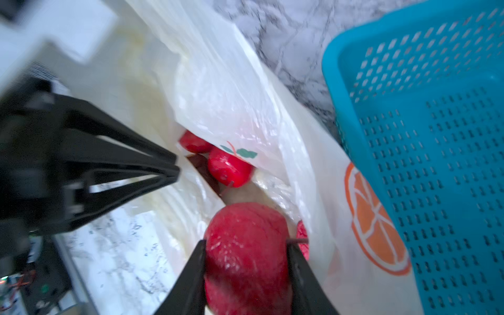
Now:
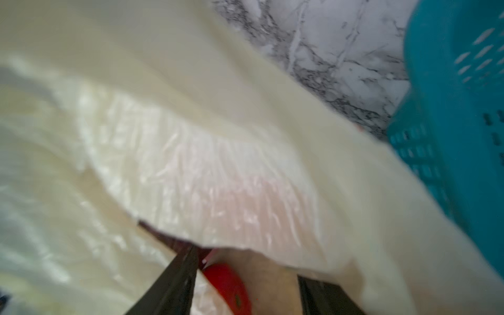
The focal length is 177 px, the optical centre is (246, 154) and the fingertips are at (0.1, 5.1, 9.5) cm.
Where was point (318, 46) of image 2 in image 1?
[293, 70]
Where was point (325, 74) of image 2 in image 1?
[297, 88]
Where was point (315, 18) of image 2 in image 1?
[290, 54]
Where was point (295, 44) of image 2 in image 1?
[278, 69]
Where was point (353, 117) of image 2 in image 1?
[316, 113]
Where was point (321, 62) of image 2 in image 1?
[294, 80]
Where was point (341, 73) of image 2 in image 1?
[307, 87]
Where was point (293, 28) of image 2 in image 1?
[277, 59]
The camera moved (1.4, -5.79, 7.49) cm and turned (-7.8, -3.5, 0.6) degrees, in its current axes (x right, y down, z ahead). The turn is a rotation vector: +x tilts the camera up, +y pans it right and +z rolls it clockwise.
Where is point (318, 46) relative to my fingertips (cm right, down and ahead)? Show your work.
In image 1: (293, 70)
Lens distortion: small, but non-square pixels can throw off triangulation
Estimated depth ≈ 18.5 cm
Right of the camera ≈ 7.5 cm
Down from the camera ≈ -10.6 cm
From the fingertips = (right, down, depth) − fingertips = (7.5, -10.6, 18.5) − (0.1, 5.1, 9.5) = (7.4, -15.7, 9.0) cm
Between the fingers? no
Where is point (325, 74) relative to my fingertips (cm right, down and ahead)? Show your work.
In image 1: (297, 88)
Lens distortion: small, but non-square pixels can throw off triangulation
Estimated depth ≈ 18.1 cm
Right of the camera ≈ 8.1 cm
Down from the camera ≈ -7.7 cm
From the fingertips = (right, down, depth) − fingertips = (8.1, -7.7, 18.1) − (0.1, 5.1, 9.5) = (8.0, -12.8, 8.6) cm
Between the fingers? no
